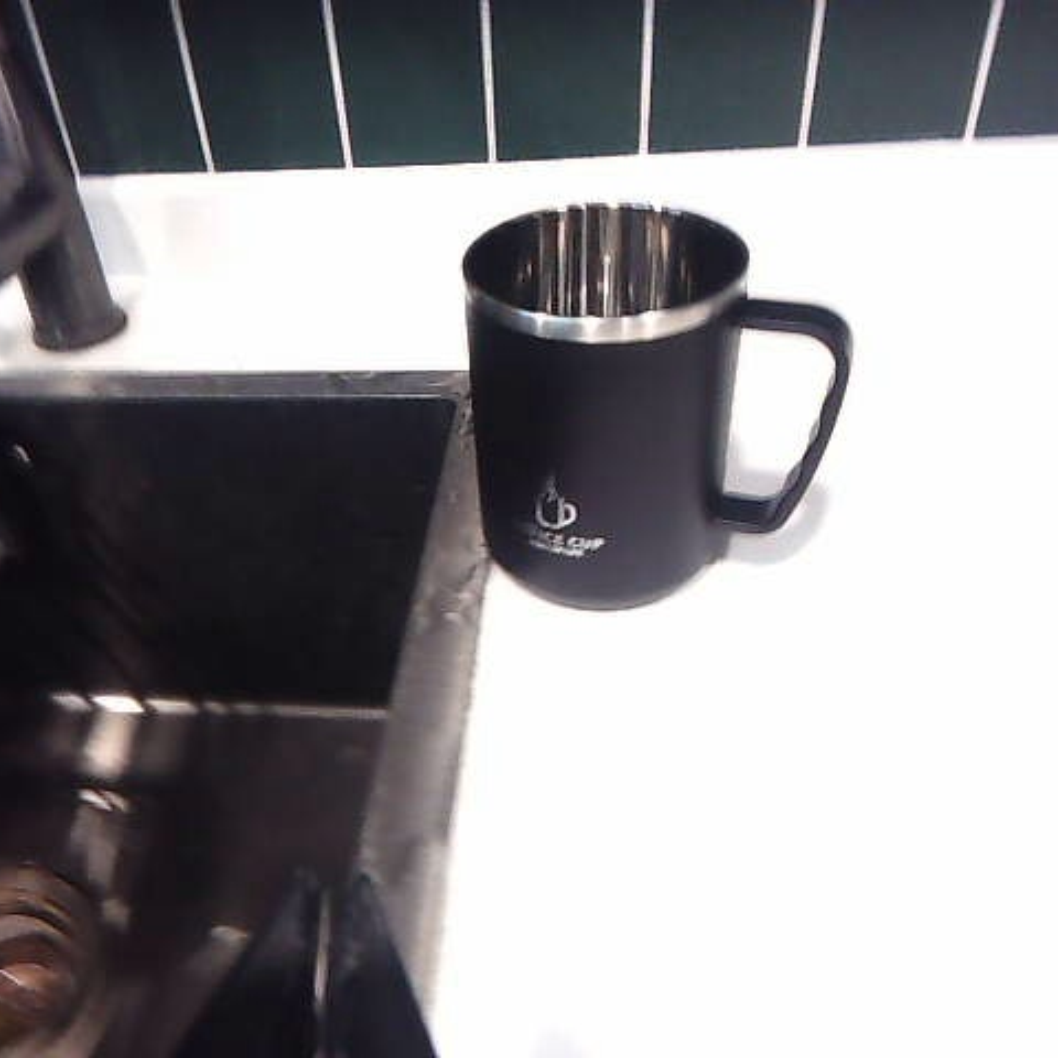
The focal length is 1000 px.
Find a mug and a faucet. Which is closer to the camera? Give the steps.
Mug: pixel (602, 296), depth: about 34.3 cm
Faucet: pixel (9, 221), depth: about 45.7 cm
Compare the depths: 34.3 < 45.7
Answer: mug
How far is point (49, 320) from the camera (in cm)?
51.5
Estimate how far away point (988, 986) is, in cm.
23.1
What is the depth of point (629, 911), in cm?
25.5
